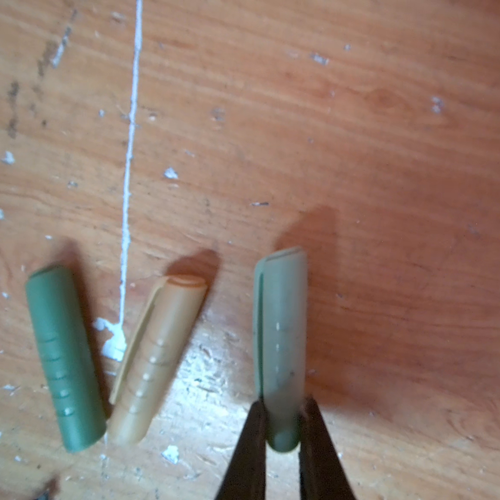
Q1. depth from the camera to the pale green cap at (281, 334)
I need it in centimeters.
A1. 8.3 cm.

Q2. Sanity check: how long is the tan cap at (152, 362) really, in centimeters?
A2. 6.2 cm.

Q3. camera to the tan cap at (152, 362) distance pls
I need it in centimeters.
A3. 9.0 cm.

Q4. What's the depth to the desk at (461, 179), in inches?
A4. 3.5 in.

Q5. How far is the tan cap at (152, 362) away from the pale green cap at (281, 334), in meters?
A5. 0.042 m.

